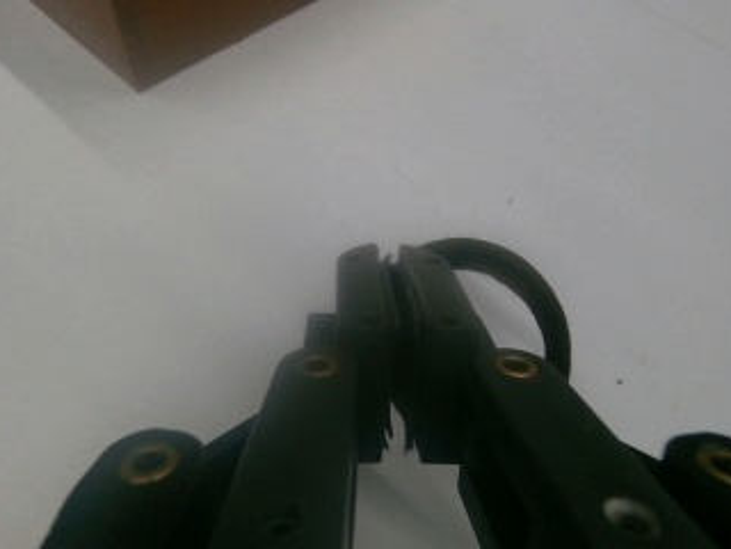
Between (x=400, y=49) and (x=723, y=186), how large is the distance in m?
0.132

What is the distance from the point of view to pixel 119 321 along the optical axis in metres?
0.126

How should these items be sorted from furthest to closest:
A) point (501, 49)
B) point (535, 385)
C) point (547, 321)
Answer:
1. point (501, 49)
2. point (547, 321)
3. point (535, 385)

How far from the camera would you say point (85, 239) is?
0.136 metres

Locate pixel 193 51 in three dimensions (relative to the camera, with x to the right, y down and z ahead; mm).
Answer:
(-60, -78, 171)

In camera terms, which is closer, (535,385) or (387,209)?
(535,385)

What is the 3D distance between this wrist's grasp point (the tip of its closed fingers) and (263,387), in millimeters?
40

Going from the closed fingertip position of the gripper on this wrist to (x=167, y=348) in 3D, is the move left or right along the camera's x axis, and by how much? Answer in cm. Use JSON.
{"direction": "left", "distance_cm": 5.5}

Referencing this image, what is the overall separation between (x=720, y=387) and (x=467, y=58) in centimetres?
14.5

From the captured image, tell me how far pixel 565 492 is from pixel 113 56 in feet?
0.579

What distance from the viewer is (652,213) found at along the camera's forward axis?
0.175 metres

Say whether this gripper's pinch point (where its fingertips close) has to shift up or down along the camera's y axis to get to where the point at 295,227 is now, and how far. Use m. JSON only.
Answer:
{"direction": "up", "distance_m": 0.021}

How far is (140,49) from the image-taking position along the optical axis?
0.153 metres

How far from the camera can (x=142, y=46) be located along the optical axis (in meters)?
0.153

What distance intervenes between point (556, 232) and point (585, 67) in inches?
3.60

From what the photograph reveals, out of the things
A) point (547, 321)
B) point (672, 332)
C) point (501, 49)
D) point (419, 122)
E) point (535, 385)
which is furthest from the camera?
point (501, 49)

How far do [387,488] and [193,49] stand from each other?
15.4cm

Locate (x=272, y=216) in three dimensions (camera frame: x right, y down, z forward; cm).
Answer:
(-2.8, -1.8, 15.0)

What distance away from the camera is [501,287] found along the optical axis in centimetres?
14.4

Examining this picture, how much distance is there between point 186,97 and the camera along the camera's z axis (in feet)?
0.549

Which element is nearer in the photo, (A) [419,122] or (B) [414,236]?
(B) [414,236]

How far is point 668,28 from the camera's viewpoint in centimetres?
23.5

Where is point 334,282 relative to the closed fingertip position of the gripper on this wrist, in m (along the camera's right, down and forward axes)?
(-0.014, -0.004, 0.030)

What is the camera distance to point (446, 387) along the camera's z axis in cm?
7.8

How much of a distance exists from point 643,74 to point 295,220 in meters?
0.168

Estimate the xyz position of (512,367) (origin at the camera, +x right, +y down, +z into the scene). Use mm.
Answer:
(22, 14, 75)

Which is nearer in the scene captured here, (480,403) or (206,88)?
(480,403)
